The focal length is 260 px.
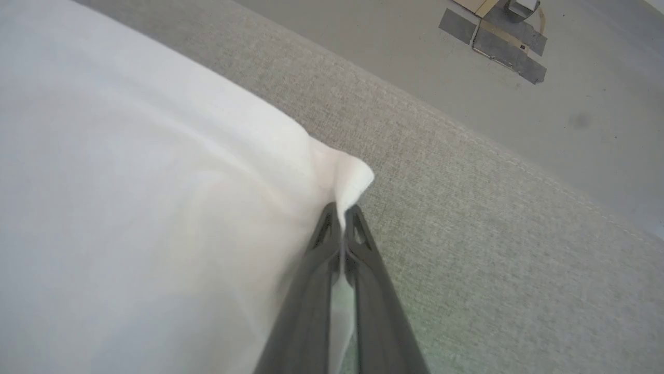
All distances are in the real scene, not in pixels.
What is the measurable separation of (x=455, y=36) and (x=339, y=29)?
0.766ft

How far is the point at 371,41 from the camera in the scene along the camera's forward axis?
0.483 m

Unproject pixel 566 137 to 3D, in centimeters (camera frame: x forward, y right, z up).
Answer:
(50.9, 48.4, 10.0)

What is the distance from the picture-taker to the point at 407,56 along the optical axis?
487mm

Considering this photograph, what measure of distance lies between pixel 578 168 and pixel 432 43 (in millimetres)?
382

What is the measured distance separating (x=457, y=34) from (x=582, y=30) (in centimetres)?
31.7

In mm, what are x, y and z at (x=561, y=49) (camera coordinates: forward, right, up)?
(527, 498, 296)

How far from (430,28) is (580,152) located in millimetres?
396

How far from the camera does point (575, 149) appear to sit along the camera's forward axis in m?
0.505

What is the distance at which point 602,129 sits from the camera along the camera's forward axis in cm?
52.6

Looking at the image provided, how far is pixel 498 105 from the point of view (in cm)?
49.7

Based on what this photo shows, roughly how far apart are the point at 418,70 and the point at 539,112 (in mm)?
269

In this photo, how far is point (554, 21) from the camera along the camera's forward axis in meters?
0.527

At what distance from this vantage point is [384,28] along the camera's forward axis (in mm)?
487

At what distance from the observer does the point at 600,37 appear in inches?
21.34

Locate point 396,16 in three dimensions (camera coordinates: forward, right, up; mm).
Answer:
(490, 126, 330)

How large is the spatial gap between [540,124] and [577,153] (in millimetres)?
95

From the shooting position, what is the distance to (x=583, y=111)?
524 millimetres
